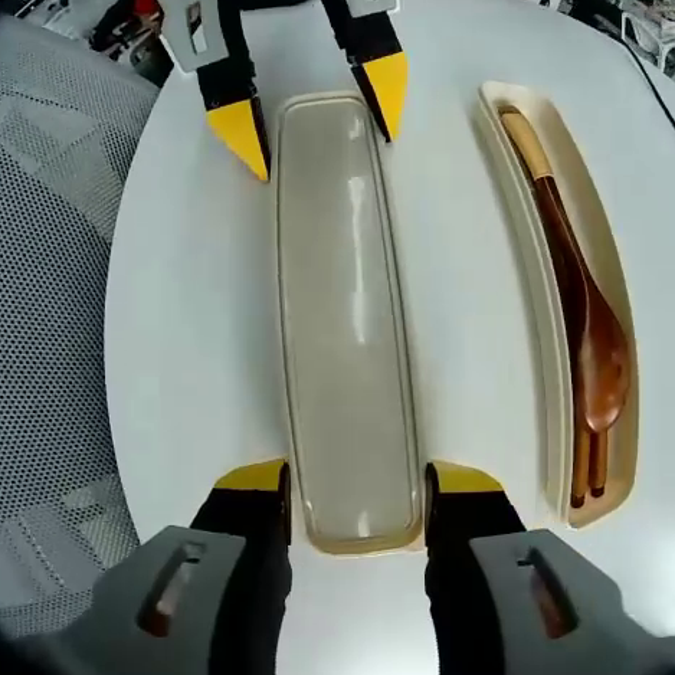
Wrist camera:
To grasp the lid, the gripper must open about 5.3 cm.
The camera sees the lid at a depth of 12.9 cm.
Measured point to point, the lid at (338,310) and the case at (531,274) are 9.1 cm apart.
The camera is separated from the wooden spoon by 10.3 cm.
